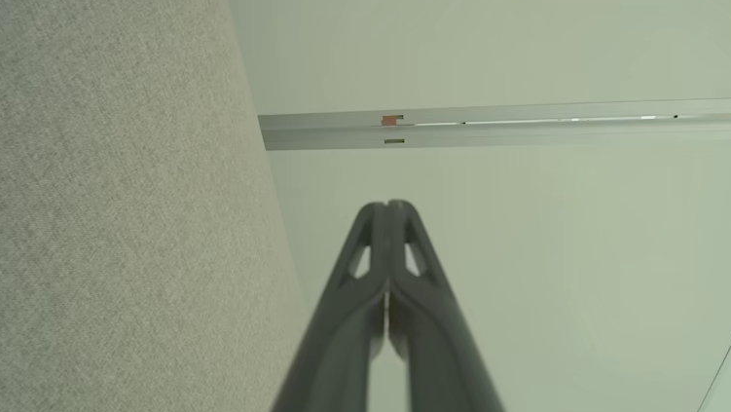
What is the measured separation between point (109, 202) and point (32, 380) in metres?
0.082

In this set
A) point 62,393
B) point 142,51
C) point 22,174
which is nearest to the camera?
point 22,174

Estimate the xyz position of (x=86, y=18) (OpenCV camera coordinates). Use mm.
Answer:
(-126, -85, 210)

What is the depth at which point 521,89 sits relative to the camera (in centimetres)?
72.2

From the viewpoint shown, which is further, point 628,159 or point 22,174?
point 628,159

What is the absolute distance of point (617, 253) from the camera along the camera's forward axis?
0.862 meters

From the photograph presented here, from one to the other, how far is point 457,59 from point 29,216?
63.1 centimetres

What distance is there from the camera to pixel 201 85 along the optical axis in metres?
0.328

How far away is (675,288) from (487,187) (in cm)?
42.1

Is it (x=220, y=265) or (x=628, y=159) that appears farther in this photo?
(x=628, y=159)

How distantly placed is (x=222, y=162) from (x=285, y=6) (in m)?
0.414

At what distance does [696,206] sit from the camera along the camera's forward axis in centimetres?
78.9

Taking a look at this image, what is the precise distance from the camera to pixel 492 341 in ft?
3.383

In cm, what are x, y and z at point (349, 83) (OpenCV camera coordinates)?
(-2.4, -19.6, 75.1)

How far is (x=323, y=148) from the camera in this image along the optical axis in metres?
0.823

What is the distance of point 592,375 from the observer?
3.471ft

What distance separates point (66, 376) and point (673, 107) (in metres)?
0.805

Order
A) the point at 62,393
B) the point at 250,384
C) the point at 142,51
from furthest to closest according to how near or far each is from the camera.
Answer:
the point at 250,384
the point at 142,51
the point at 62,393

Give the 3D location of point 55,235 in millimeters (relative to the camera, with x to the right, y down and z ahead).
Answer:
(-129, 12, 197)

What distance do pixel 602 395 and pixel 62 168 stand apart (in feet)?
3.954

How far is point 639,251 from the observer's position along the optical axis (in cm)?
85.2

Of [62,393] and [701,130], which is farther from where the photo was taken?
[701,130]

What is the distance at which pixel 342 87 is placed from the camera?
75.4cm
